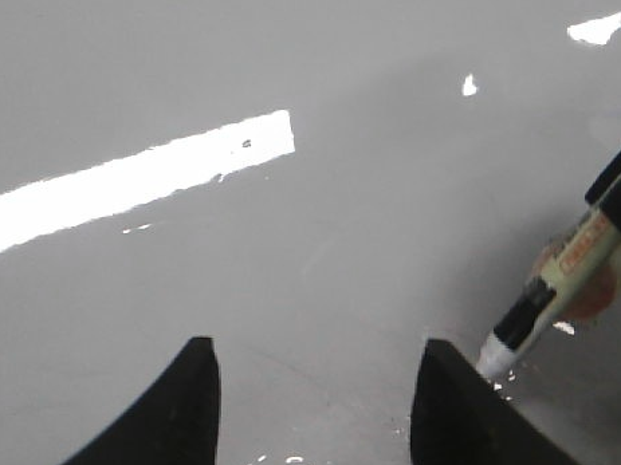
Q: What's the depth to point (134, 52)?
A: 11 inches
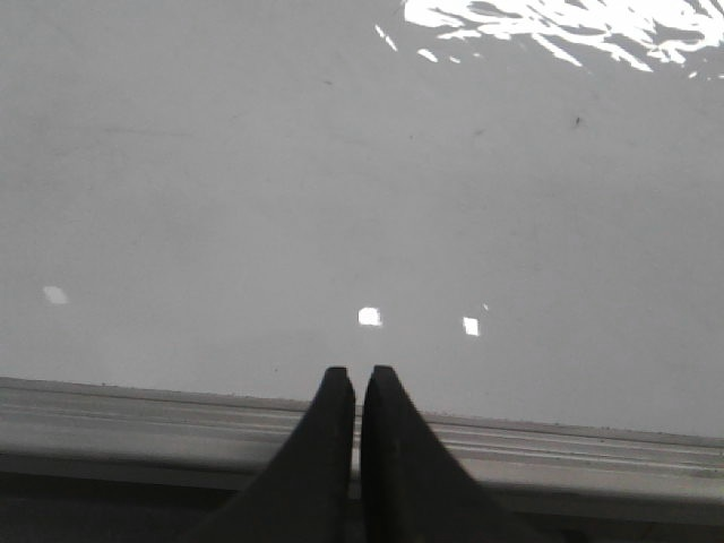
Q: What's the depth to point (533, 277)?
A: 6 inches
